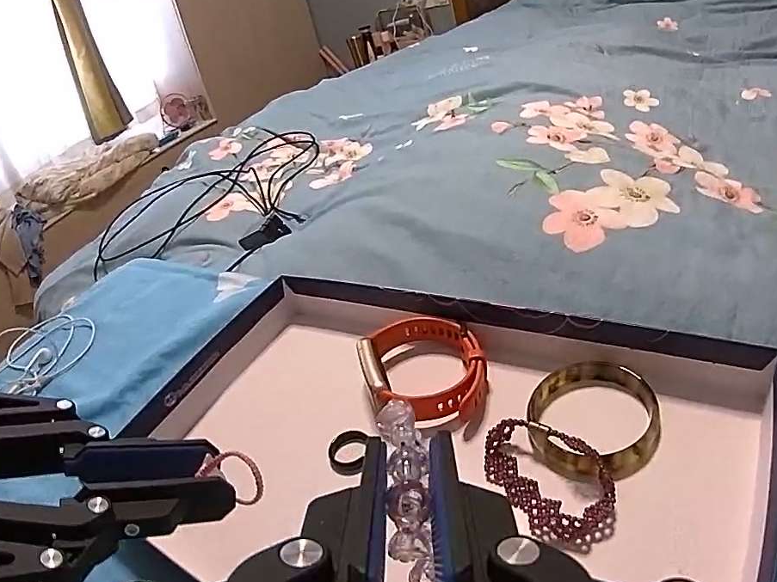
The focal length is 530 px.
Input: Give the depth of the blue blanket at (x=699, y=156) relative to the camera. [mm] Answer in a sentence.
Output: The distance from the camera to the blue blanket at (x=699, y=156) is 592 mm.
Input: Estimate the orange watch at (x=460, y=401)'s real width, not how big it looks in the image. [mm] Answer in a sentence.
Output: The width of the orange watch at (x=460, y=401) is 60 mm.
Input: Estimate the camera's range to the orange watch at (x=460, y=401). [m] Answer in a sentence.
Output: The orange watch at (x=460, y=401) lies at roughly 0.247 m from the camera.
